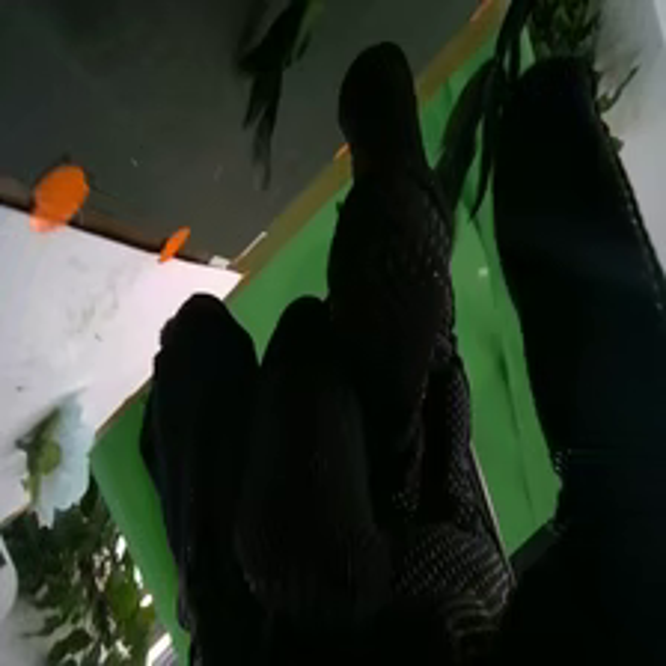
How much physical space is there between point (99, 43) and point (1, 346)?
0.371 ft

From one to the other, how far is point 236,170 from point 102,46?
0.096 meters

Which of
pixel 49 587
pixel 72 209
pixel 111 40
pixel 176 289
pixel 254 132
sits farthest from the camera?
pixel 49 587

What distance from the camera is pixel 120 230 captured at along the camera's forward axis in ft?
0.467

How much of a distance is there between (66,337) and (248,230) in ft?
0.403

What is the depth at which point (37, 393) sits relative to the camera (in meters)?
0.198

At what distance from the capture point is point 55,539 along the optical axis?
241.7cm

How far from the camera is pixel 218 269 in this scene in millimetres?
276

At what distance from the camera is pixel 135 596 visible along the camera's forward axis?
2.598 m

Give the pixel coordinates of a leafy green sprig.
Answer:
(465, 138)

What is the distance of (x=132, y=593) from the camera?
2.594m

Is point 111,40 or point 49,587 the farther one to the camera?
point 49,587

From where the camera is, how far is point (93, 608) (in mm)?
2485

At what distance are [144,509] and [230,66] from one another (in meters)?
1.415

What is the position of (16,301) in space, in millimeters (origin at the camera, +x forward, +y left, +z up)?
(129, 124, 6)

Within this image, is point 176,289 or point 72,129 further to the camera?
point 176,289

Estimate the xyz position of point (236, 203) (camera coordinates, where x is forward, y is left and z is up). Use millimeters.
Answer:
(209, 62, 45)

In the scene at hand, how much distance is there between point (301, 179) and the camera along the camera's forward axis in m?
0.266
